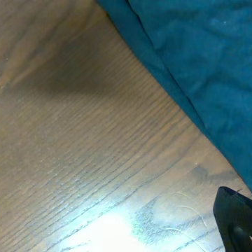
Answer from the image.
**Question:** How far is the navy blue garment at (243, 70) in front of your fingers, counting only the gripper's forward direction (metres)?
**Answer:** 0.160 m

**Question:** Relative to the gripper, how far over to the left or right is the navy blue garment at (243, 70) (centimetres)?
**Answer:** 14.3 cm right

